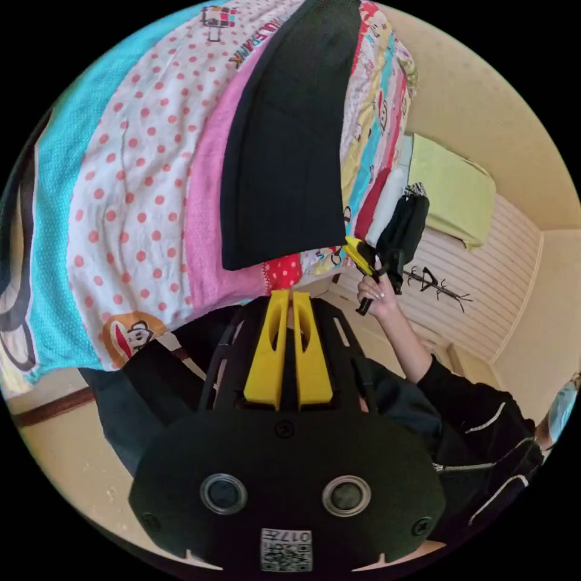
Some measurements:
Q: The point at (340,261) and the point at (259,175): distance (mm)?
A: 370
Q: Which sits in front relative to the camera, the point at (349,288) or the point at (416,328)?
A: point at (416,328)
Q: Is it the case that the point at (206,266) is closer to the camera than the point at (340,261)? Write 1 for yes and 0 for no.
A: 1
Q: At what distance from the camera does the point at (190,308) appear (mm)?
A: 135
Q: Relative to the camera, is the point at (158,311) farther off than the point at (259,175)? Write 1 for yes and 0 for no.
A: 0
